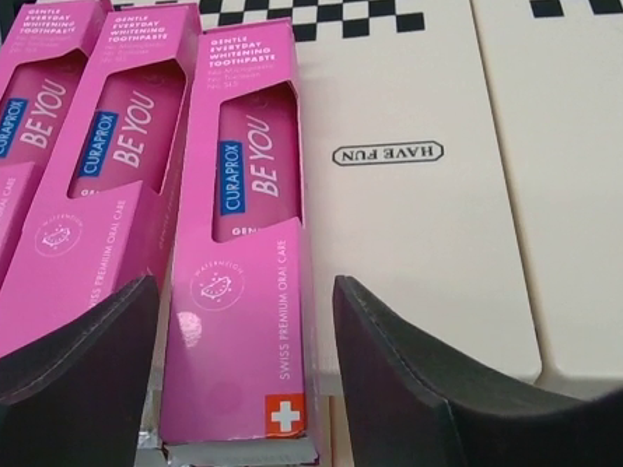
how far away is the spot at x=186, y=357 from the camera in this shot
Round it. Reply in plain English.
The distance between the lens and the spot at x=186, y=357 is 14 centimeters.
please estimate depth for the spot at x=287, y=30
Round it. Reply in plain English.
The spot at x=287, y=30 has a depth from the camera of 21 centimeters.
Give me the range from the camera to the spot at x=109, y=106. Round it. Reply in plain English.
The distance from the camera to the spot at x=109, y=106 comes out to 20 centimeters.
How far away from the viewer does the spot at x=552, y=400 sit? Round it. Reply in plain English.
Looking through the camera, the spot at x=552, y=400 is about 7 centimeters away.
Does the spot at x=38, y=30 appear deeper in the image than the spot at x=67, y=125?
yes
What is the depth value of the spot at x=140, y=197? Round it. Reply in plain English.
In camera coordinates, the spot at x=140, y=197 has a depth of 17 centimeters.
